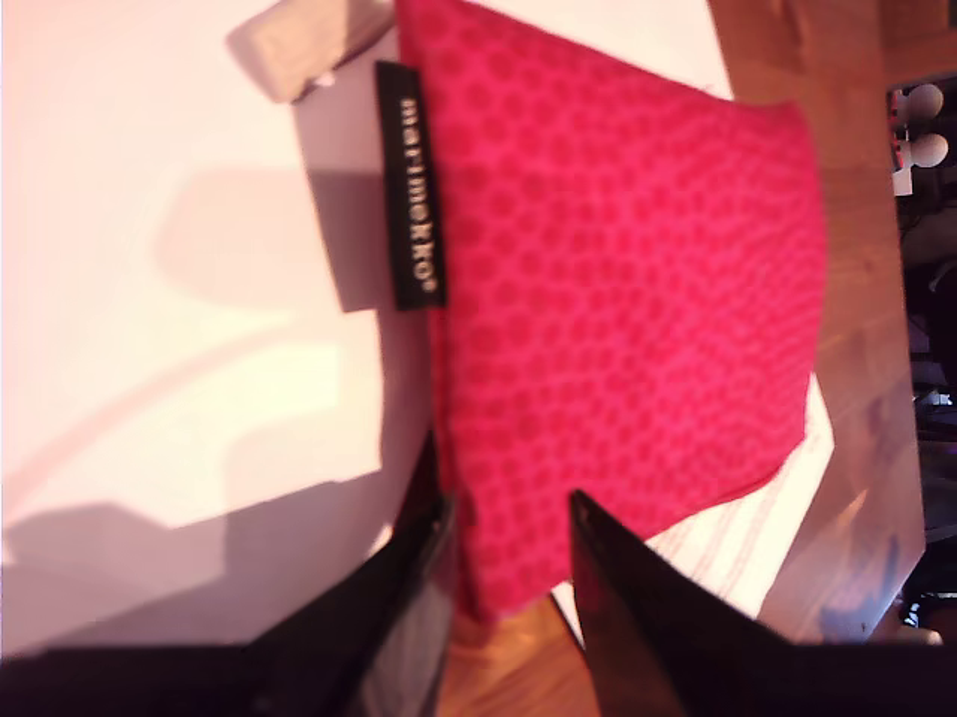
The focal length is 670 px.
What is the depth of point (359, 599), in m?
0.090
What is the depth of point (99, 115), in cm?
11.9
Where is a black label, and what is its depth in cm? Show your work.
Pixel: (411, 188)
Edges: (402, 64), (421, 310)
Size in the image = sqrt((421 - 402)^2 + (310 - 64)^2) = 247 px
Real size: about 4.9 cm
Depth = focal length * real size / size in the image = 670 * 4.9 / 247 = 13.3 cm
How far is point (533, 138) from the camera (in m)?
0.149
